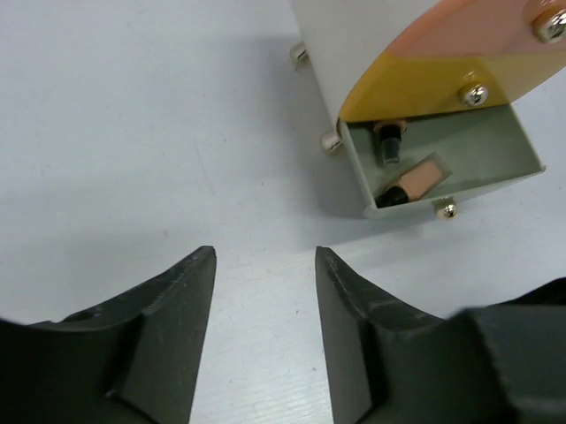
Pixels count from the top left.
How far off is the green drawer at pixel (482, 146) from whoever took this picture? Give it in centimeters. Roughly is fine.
38cm
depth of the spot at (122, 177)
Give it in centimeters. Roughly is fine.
33cm
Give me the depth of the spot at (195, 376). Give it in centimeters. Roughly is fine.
12cm
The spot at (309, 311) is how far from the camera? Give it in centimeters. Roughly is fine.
34cm
